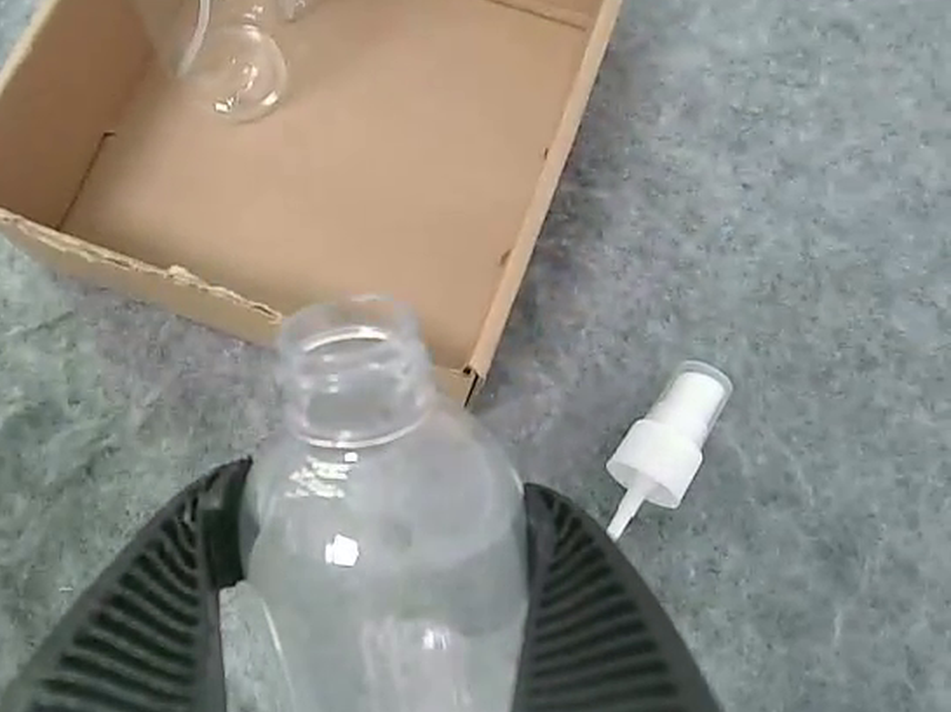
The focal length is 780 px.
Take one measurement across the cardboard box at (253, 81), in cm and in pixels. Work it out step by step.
True span ≈ 16.0 cm
Edges: (40, 7), (556, 187)
Span in the image = √((556 - 40)² + (187 - 7)²) = 546 px
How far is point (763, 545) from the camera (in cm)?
24.9
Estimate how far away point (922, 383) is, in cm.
26.6
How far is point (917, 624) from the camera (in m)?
0.242
